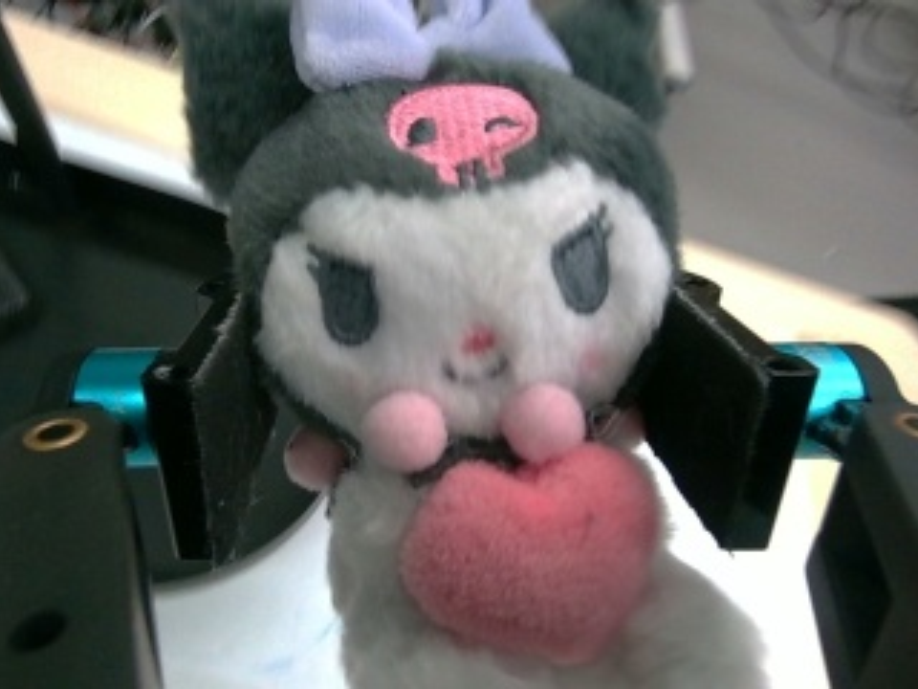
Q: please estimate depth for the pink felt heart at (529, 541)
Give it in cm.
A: 7.3 centimeters
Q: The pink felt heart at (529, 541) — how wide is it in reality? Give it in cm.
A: 2.9 centimeters
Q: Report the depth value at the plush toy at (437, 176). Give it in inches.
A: 3.3 inches
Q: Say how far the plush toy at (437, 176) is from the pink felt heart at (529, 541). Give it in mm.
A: 48 millimeters
